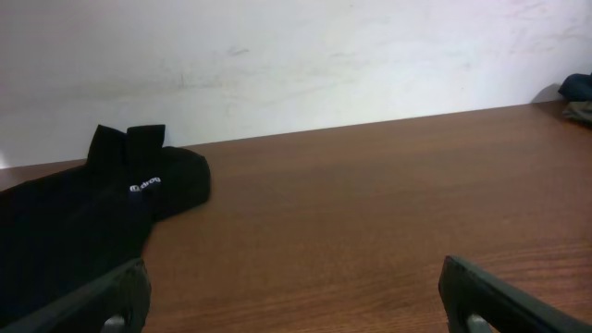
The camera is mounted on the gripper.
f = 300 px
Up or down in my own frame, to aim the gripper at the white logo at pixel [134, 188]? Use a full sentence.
In gripper coordinates, the vertical direction toward the white logo at pixel [134, 188] is down.

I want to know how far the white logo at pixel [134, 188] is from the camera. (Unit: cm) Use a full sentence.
The white logo at pixel [134, 188] is at a depth of 45.4 cm.

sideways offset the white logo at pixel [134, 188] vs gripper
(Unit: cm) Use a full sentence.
Relative to the jaws, the side-to-side position of the white logo at pixel [134, 188] is 24.6 cm left.

